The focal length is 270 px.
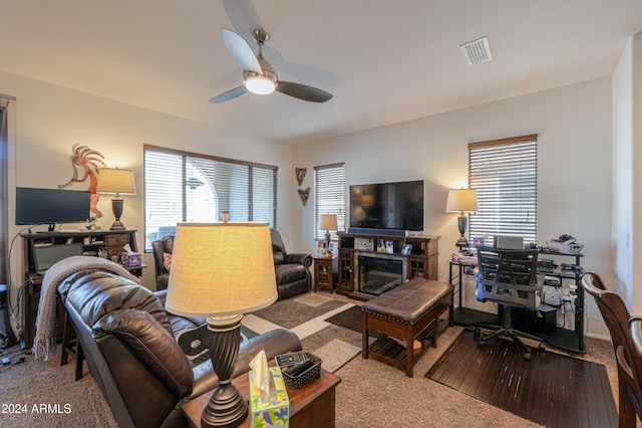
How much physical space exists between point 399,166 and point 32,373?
4.79 meters

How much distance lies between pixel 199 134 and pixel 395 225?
3.52m

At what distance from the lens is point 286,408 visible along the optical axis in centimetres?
97

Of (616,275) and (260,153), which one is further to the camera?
(260,153)

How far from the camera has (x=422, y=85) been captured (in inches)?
122

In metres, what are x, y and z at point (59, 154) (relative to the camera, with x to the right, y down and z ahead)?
(-3.05, -0.70, 3.14)

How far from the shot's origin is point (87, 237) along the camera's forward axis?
10.2 feet

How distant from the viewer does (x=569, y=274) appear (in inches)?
107

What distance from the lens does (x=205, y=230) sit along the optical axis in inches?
37.2

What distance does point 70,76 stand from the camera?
2.90 m

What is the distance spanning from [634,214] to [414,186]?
2.23 m

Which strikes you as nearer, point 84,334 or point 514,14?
point 84,334

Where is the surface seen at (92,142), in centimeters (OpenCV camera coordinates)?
(-285, -90, 336)

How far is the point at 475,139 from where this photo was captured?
366cm

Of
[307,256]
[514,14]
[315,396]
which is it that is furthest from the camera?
[307,256]

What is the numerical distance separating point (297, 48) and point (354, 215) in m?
2.91

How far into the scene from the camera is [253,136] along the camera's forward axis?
518cm

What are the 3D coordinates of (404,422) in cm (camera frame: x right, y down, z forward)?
(56, 138, 179)

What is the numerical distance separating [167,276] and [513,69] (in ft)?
15.1

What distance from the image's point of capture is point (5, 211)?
2828 millimetres

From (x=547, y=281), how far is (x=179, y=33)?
13.8 feet

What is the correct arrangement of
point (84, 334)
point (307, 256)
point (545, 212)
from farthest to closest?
point (307, 256), point (545, 212), point (84, 334)

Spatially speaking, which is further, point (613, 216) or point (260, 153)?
point (260, 153)
